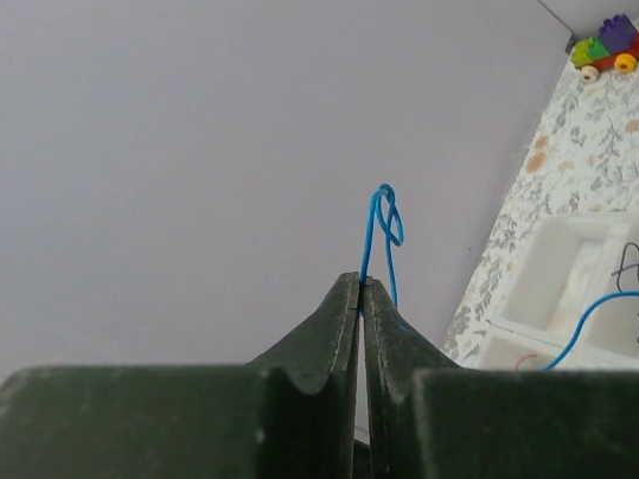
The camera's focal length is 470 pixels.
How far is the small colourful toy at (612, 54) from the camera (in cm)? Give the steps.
Actual size ≈ 6.9 cm
Edges: (597, 35), (626, 71)
Apparent size = √((626 − 597)² + (71 − 35)²) = 46 px
Depth = focal length × actual size ÷ apparent size = 470 × 6.9 ÷ 46 = 70.5 cm
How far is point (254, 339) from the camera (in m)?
0.633
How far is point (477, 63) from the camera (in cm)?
77.9
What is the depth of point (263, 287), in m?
0.637
